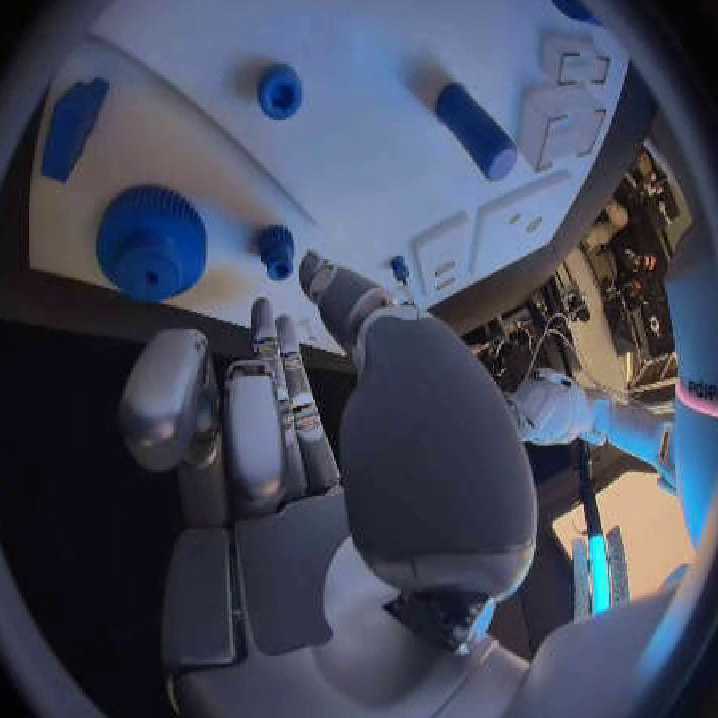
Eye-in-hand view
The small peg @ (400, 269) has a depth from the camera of 18.3 centimeters.
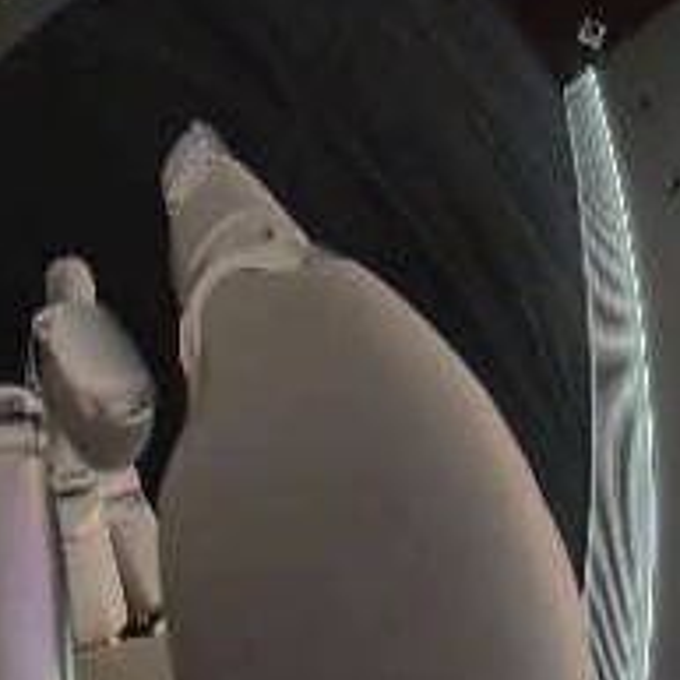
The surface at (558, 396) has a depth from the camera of 137.6 centimeters.
